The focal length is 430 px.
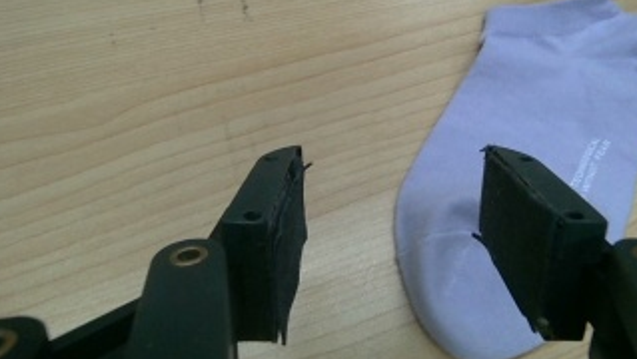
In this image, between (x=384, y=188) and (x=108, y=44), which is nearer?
(x=384, y=188)

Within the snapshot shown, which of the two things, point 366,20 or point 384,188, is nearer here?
point 384,188

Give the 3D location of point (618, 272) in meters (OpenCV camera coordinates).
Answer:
(0.045, 0.014, 0.063)

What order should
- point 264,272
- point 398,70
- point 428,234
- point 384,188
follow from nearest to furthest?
point 264,272, point 428,234, point 384,188, point 398,70

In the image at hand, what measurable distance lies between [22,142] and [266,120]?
98 millimetres

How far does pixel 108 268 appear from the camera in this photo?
16.1 centimetres

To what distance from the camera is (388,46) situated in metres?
0.203

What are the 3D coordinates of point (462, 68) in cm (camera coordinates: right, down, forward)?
(6.8, -5.2, 19.6)

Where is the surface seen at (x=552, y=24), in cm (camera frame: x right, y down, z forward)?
(11.3, -7.5, 19.7)

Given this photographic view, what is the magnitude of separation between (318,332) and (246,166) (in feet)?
0.228

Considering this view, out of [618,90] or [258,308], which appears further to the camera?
[618,90]

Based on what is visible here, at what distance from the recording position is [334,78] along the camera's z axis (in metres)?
0.195

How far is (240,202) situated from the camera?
79mm

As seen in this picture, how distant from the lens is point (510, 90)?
184 millimetres

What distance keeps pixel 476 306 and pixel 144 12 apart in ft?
0.652

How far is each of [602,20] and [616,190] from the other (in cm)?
9.2

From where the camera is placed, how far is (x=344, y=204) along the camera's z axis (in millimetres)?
169

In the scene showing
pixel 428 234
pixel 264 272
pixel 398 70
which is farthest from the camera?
pixel 398 70

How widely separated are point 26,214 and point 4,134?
0.040 metres

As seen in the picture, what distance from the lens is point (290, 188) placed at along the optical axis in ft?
0.296

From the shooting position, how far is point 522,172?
86 mm

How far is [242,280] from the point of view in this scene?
0.074 metres

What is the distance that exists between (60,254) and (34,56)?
99 mm
